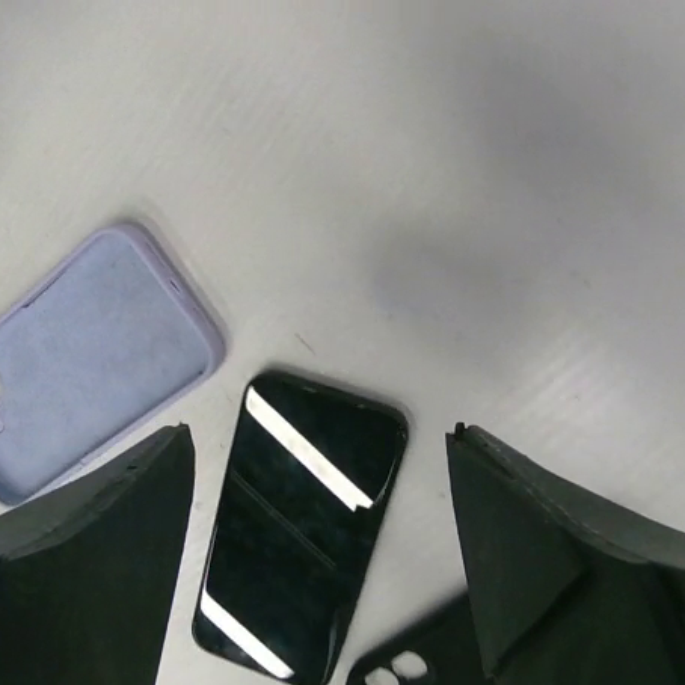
- Of the left or right border of the picture, which does the lavender phone case at (110,338) sit nearer to?
= left
- If the robot kept only the right half of the image, would the lavender phone case at (110,338) still be visible?
= no
